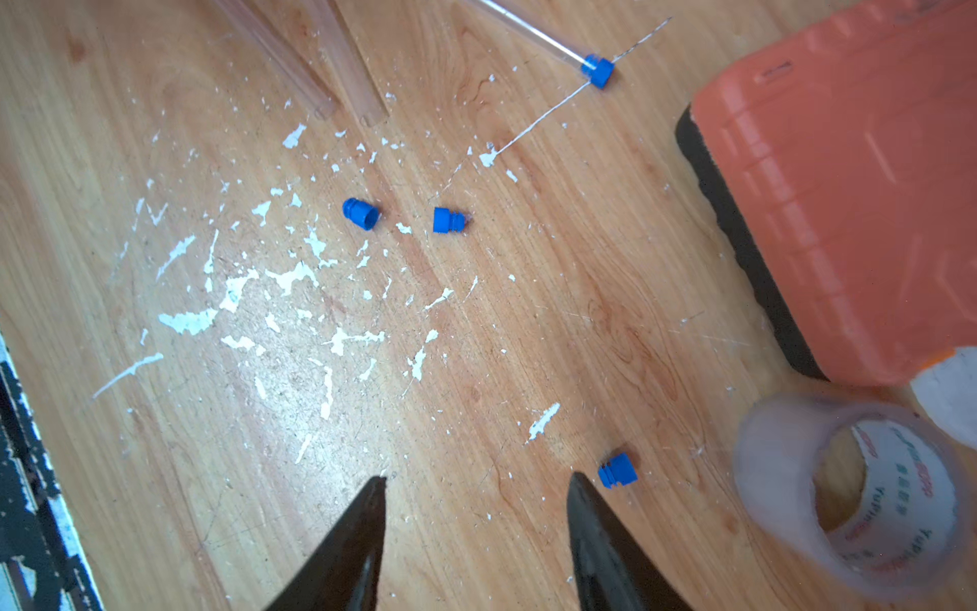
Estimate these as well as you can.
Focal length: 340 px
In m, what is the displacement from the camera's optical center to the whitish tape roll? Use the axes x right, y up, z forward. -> (0.228, -0.138, 0.197)
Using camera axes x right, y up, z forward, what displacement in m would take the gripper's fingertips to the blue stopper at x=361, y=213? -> (-0.078, 0.103, 0.131)
